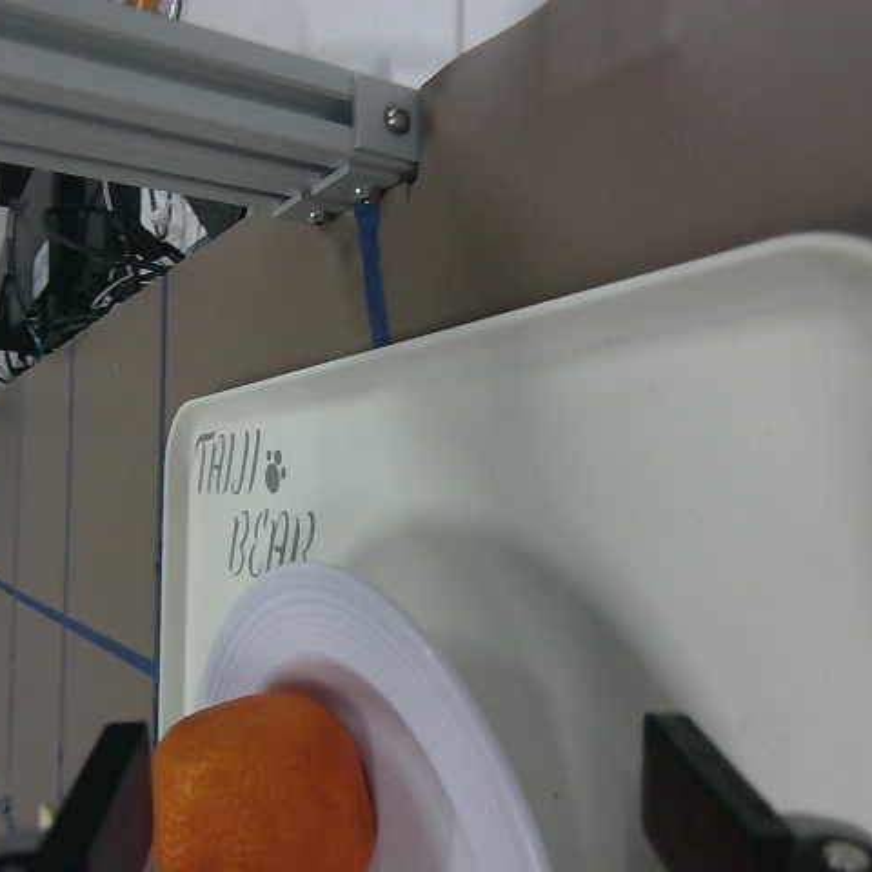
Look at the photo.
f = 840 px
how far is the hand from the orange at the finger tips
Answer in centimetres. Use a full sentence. Distance from the claw tips to the orange is estimated at 10.5cm.
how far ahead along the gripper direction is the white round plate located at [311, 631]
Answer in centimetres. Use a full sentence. Along the tool axis, the white round plate sits beyond the tool tip by 11.1cm.
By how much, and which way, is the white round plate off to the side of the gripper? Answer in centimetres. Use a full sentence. For the fingers to line up with the white round plate, the hand should shift 1.8cm left.
